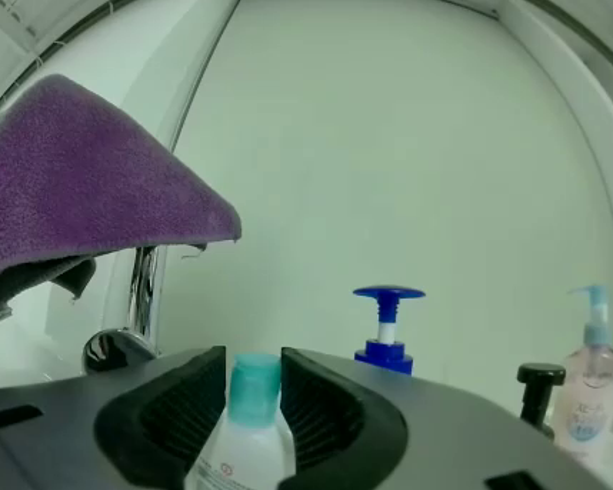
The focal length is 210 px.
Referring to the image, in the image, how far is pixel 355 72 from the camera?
0.521 metres

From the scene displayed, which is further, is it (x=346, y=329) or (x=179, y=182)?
(x=346, y=329)

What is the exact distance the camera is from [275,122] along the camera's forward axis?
46.9 centimetres

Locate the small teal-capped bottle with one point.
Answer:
(237, 476)

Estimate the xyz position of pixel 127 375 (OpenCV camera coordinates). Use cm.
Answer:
(-6.1, 4.8, 5.4)

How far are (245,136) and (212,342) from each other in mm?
447

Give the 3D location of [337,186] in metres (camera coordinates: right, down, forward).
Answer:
(0.063, -0.114, 0.425)

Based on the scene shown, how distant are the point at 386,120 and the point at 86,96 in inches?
21.69

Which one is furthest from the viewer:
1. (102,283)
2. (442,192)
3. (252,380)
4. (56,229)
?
(442,192)

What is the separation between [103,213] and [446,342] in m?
0.489

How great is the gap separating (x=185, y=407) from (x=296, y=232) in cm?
35.0

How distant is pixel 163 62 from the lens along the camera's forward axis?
1.230 feet

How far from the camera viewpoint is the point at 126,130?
0.286ft

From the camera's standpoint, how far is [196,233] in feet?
0.400

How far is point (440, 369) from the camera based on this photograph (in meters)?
0.346

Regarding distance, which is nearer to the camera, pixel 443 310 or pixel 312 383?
pixel 312 383

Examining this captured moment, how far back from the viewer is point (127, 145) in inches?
3.44

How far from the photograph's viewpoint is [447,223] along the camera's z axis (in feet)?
1.351
